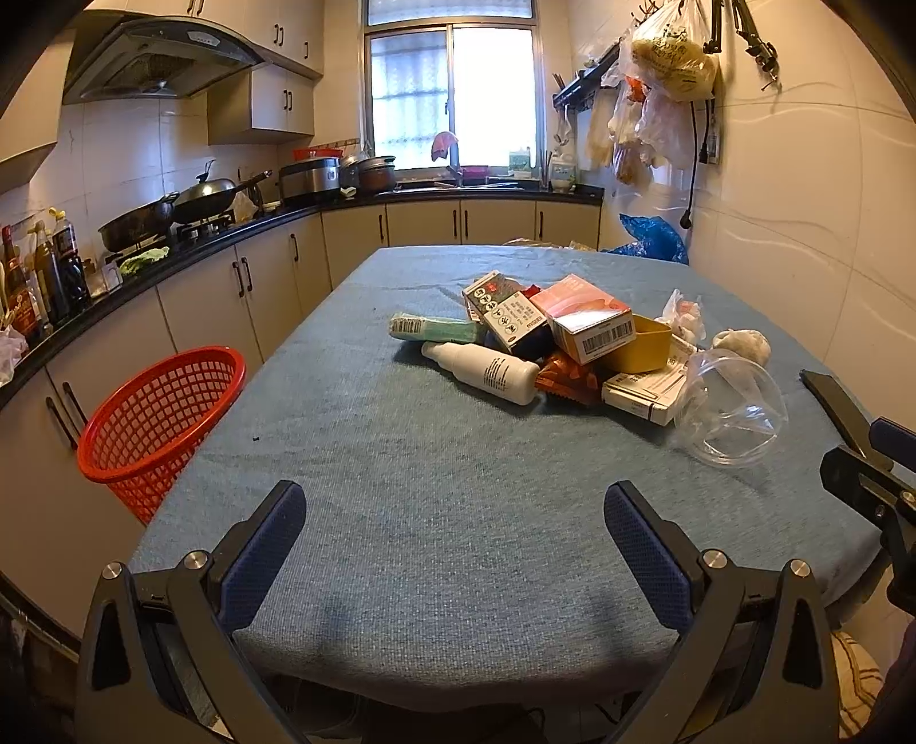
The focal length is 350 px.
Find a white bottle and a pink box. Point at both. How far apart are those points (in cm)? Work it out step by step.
White bottle: pixel (487, 372), depth ≈ 23.9 cm
Pink box: pixel (584, 321), depth ≈ 21.6 cm
Gap across the image ≈ 7.1 cm
Depth gap = 23.9 - 21.6 = 2.3 cm
Straight-line distance = sqrt(gap across the image^2 + depth gap^2) = sqrt(7.1^2 + 2.3^2) = 7.5 cm
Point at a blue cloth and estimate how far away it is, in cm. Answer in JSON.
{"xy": [435, 550], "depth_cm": 14.9}
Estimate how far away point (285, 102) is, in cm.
134.6
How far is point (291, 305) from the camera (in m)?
1.404
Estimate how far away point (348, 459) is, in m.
0.199
